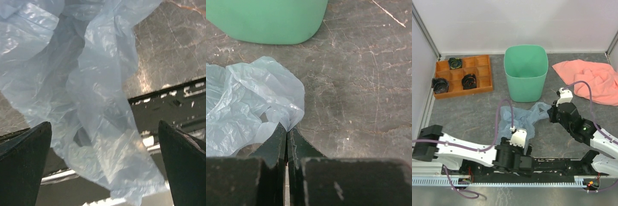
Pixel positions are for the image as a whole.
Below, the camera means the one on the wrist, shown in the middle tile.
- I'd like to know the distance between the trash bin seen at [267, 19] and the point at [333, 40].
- Around 11.4 cm, point to point.
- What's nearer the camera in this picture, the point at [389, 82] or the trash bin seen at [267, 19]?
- Closer: the trash bin seen at [267, 19]
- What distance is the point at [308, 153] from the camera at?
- 8.2 cm from the camera.
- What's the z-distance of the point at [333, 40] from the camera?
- Depth: 29.3 cm.
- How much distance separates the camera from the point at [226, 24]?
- Estimated at 25.2 cm.
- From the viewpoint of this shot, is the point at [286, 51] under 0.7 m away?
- Yes
